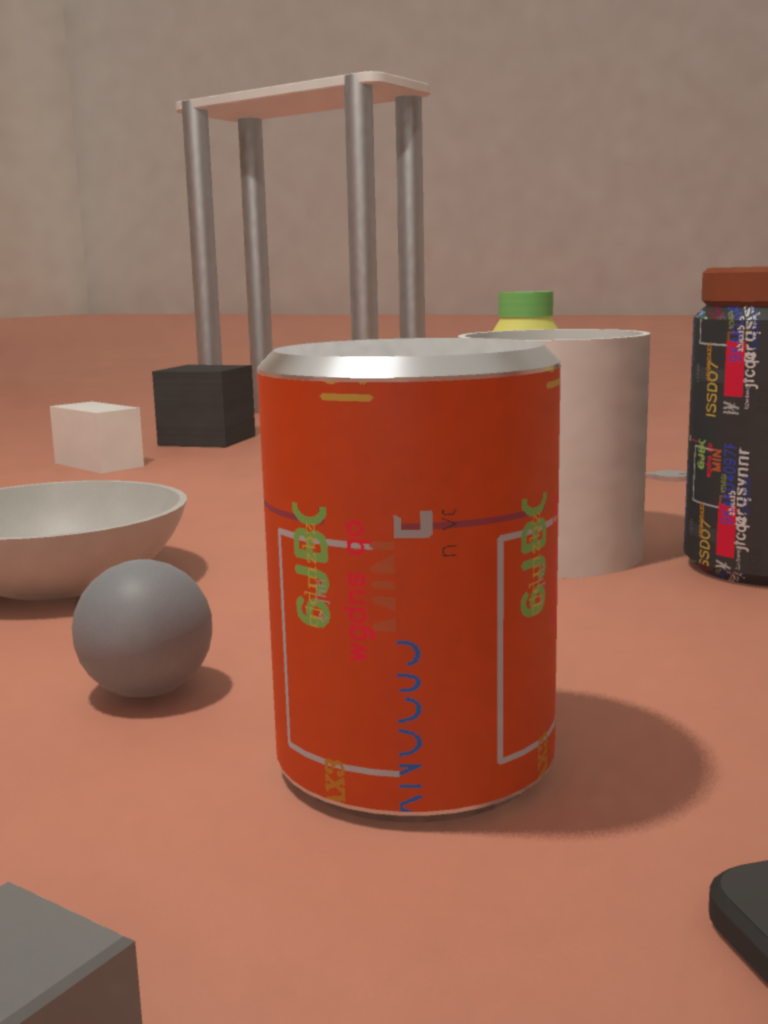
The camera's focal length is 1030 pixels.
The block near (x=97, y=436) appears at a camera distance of 70.1 cm.
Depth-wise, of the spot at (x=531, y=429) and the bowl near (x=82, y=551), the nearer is the spot at (x=531, y=429).
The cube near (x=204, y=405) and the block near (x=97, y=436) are 11.7 cm apart.
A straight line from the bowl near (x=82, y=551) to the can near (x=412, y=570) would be 21.0 cm long.
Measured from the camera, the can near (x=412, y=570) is 22.8 cm away.
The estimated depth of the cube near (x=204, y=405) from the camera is 79.8 cm.
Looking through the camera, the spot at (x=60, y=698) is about 32.4 cm away.
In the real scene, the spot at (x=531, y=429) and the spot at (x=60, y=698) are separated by 18.1 cm, point to point.
